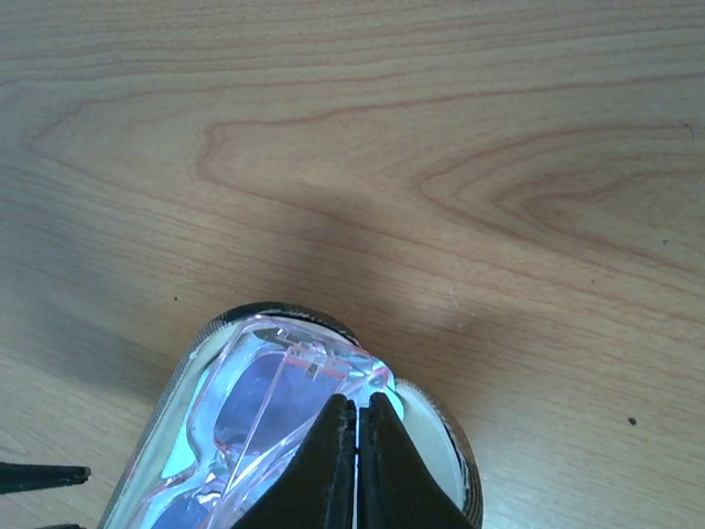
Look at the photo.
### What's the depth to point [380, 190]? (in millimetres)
150 mm

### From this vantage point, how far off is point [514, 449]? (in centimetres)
14.0 cm

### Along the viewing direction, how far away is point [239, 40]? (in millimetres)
165 mm

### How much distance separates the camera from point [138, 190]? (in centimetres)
19.0 cm

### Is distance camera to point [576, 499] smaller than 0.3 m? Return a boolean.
True

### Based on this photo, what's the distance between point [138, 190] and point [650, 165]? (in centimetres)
19.2 cm

